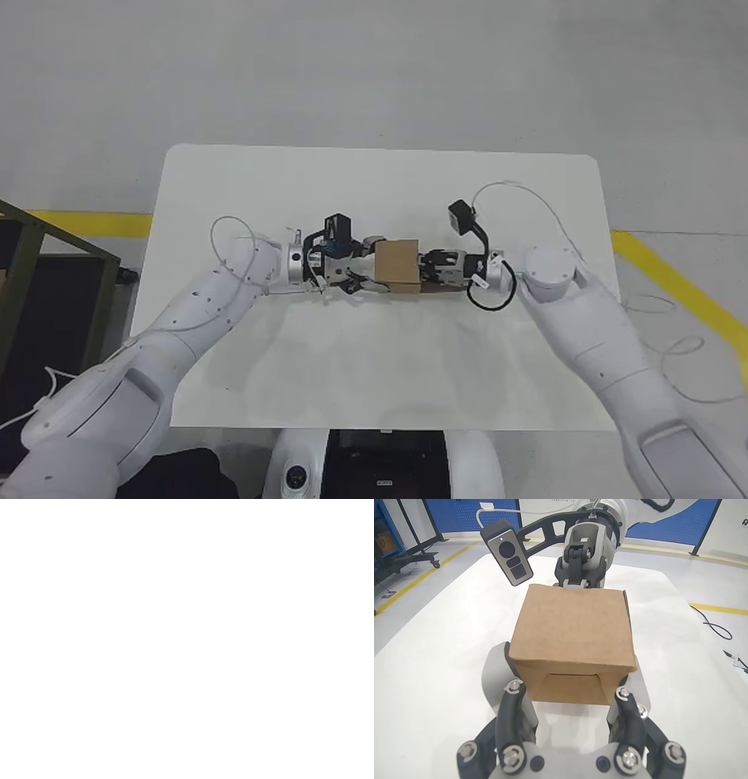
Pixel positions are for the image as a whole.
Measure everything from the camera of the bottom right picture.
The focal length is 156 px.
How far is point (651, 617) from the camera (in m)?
0.331
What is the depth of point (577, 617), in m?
0.113
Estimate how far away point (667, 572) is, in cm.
196.9
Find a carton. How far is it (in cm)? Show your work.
Position in the image: (571, 634)
Endpoints: (511, 640), (633, 649)
Apparent size = √((633 - 511)² + (649 - 640)²) = 122 px
Physical size ≈ 7.8 cm
Distance from the camera = focal length · physical size / apparent size = 156 · 7.8 / 122 = 10.0 cm
